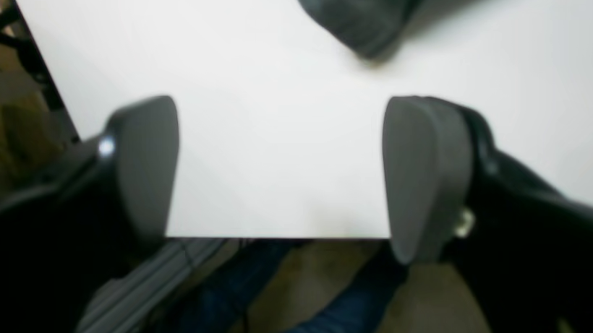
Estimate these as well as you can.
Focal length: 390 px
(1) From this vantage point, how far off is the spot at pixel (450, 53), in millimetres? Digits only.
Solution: 160
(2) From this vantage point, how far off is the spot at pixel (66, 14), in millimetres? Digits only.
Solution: 277
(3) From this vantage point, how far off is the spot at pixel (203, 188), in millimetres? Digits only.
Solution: 271
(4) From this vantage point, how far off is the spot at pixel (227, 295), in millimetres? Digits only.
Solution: 898
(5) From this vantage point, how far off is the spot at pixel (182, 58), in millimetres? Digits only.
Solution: 234
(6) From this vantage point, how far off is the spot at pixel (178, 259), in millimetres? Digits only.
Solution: 682
